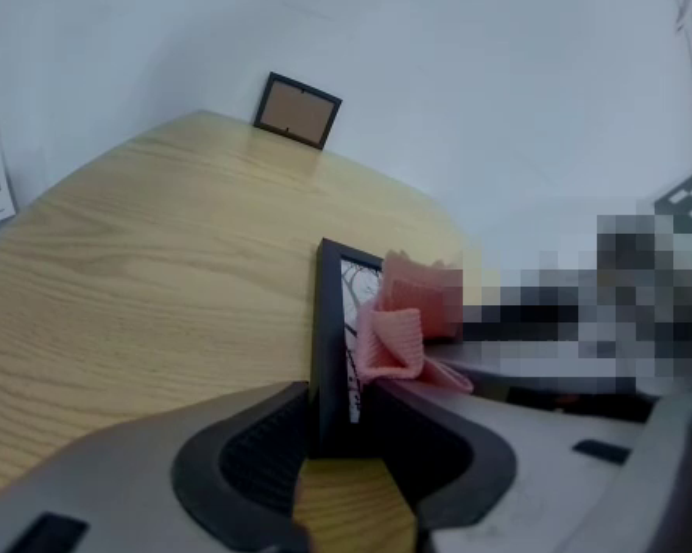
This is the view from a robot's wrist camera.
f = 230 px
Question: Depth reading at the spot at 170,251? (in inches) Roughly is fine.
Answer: 5

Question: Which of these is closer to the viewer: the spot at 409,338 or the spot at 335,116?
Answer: spot at 409,338

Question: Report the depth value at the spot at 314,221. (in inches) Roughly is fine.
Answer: 9

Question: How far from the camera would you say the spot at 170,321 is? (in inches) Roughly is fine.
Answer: 4

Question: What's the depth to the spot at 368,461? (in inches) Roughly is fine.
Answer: 4

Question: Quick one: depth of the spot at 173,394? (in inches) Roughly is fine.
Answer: 3

